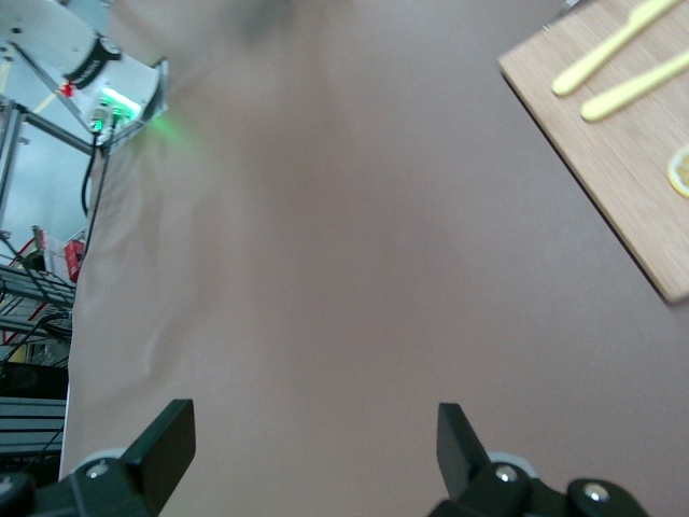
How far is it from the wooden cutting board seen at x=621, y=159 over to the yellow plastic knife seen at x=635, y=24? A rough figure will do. Straight line: 157 mm.
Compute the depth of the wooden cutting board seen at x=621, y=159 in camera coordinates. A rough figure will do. Close to 398 mm.
